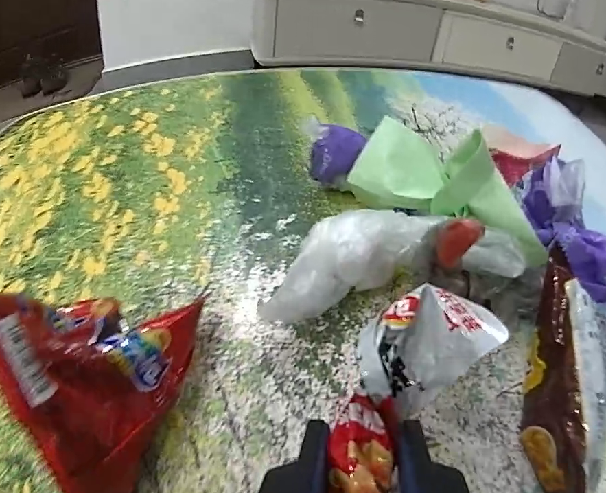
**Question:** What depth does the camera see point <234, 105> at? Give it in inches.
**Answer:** 12.6 inches

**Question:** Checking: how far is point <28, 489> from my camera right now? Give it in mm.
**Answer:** 116 millimeters

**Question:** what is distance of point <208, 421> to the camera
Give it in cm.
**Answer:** 14.1 centimeters

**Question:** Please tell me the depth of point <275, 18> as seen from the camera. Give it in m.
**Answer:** 1.245 meters

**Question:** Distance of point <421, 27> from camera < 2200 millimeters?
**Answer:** Yes

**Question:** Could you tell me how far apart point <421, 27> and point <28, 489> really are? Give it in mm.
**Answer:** 1610 millimeters

